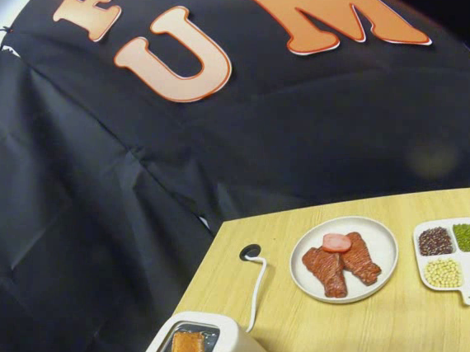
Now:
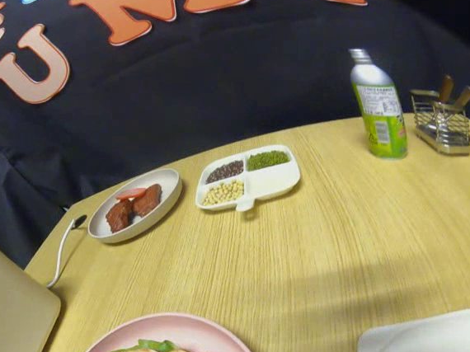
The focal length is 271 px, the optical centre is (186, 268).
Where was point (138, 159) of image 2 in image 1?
[299, 180]
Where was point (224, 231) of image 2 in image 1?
[448, 313]
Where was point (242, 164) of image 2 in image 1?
[450, 236]
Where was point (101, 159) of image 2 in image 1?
[255, 173]
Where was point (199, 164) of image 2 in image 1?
[393, 215]
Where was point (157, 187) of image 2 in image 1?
[358, 237]
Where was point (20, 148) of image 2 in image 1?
[152, 149]
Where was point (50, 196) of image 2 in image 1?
[186, 204]
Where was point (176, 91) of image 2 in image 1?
[361, 120]
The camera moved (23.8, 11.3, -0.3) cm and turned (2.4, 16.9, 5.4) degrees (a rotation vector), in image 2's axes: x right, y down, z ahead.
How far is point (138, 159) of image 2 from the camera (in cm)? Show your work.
Same point in image 1: (299, 180)
Lens distortion: too large to triangulate
Depth: about 78.6 cm
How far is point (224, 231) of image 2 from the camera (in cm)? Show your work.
Same point in image 1: (448, 313)
Lens distortion: too large to triangulate
Depth: about 33.9 cm
